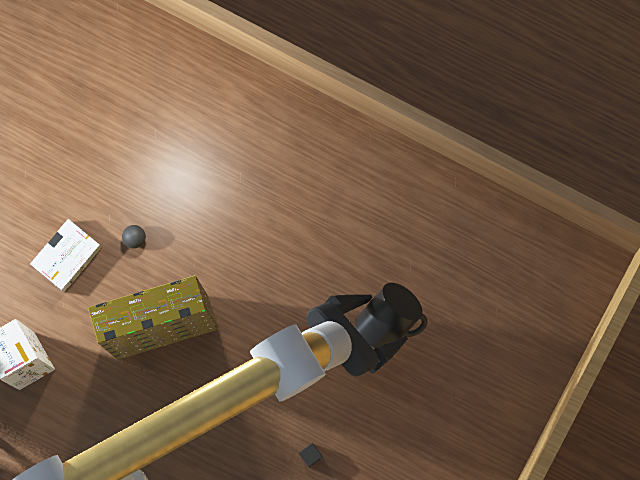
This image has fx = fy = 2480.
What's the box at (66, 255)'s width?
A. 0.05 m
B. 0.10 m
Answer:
B
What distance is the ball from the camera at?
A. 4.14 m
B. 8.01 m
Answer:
A
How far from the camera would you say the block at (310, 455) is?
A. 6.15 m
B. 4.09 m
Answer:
B
